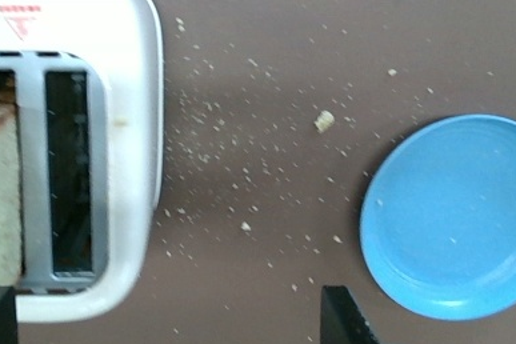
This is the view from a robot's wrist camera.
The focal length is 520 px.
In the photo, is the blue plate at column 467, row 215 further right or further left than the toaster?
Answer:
right
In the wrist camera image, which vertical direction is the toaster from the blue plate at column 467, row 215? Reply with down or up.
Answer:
up
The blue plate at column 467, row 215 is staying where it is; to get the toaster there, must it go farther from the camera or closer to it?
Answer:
farther
